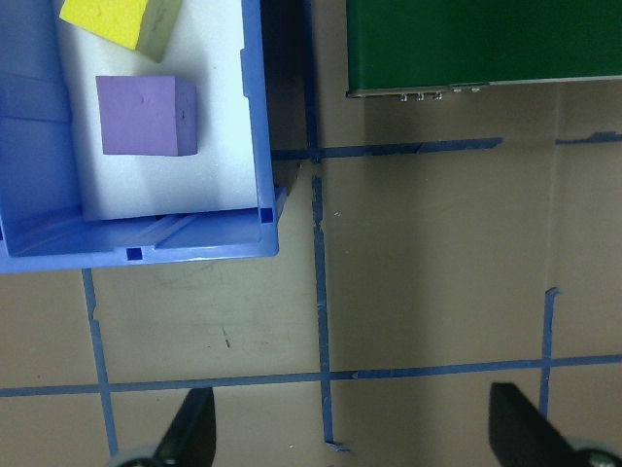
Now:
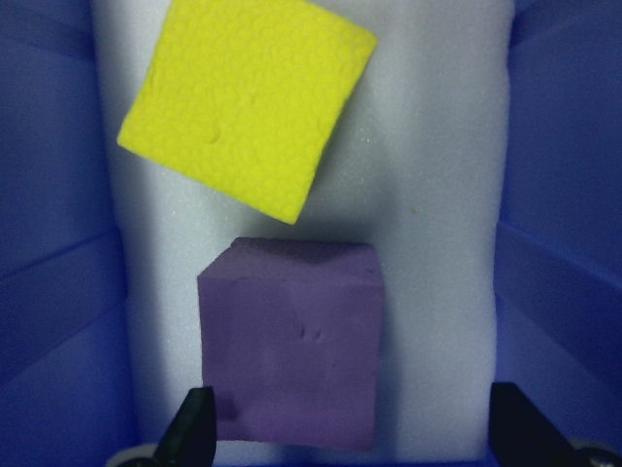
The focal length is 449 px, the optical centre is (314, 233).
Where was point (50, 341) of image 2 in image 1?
[32, 116]
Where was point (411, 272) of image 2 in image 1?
[217, 101]
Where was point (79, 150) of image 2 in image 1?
[44, 37]
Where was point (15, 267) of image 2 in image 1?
[16, 74]
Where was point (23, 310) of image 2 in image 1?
[20, 94]
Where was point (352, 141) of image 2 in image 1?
[181, 33]
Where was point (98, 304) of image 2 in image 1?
[55, 114]
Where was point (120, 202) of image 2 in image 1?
[66, 70]
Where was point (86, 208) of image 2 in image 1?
[48, 66]
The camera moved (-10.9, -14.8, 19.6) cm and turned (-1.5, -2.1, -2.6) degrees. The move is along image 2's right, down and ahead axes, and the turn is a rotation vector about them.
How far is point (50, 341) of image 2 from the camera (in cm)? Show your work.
In image 1: (32, 116)
Lens distortion: small
Corrected for the turn = (32, 116) rotated by (1.5, 2.1, 2.6) degrees = (58, 94)
Shift in y = 94 - 341 = -247 px
Pixels from centre = 94 - 233 = -139 px
Depth = (focal length × move down - pixels from centre × move ahead) / shift = (449 × (-14.8) - (-139) × 19.6) / (-247) = (-6645.2 - (-2724.4)) / (-247) = -3920.8 / (-247) = 15.9 cm
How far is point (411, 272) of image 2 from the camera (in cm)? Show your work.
In image 1: (217, 101)
Lens distortion: small
Corrected for the turn = (217, 101) rotated by (1.5, 2.1, 2.6) degrees = (240, 85)
Shift in y = 85 - 272 = -187 px
Pixels from centre = 85 - 233 = -148 px
Depth = (focal length × move down - pixels from centre × move ahead) / shift = (449 × (-14.8) - (-148) × 19.6) / (-187) = (-6645.2 - (-2900.8)) / (-187) = -3744.4 / (-187) = 20.0 cm
